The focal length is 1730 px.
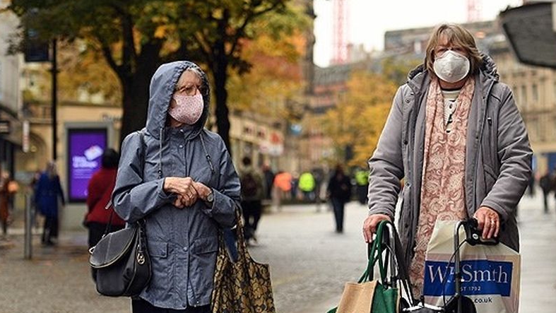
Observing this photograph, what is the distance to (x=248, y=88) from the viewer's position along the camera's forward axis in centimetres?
5195

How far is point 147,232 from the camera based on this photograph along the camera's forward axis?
754 centimetres

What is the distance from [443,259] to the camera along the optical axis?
280 inches

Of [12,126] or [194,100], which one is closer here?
[194,100]

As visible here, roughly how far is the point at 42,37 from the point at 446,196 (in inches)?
841

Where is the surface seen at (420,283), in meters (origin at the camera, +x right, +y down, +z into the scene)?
(0.60, 0.54, 7.31)

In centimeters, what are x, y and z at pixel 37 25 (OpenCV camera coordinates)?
(-387, -211, 2791)

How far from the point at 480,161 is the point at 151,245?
147cm

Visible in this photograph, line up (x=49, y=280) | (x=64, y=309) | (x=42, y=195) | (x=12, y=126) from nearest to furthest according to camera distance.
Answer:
(x=64, y=309), (x=49, y=280), (x=42, y=195), (x=12, y=126)

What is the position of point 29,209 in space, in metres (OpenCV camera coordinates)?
(-4.00, 0.85, 27.92)

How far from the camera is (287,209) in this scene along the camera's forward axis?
7206 centimetres

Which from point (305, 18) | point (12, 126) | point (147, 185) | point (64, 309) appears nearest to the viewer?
point (147, 185)

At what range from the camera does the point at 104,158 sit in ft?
72.0

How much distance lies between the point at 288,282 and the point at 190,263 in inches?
557

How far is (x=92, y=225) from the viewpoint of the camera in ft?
69.8

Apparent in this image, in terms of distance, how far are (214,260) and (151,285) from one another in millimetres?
302

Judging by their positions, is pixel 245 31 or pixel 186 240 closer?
pixel 186 240

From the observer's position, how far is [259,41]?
156 feet

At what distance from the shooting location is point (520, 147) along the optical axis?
24.2 ft

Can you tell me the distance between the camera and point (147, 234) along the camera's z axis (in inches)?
297

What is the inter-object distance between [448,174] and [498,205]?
14.7 inches

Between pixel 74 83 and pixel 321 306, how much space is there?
112 ft
